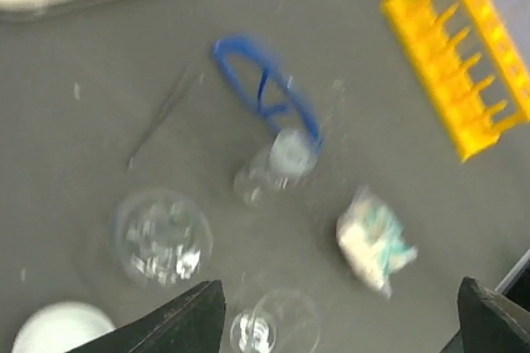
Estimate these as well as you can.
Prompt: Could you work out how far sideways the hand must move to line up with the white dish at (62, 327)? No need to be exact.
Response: Left: 19 cm

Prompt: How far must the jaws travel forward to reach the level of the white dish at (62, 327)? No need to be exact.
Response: Approx. 8 cm

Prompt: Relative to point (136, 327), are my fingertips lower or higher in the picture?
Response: Higher

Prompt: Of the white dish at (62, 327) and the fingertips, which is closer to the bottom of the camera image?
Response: The white dish at (62, 327)

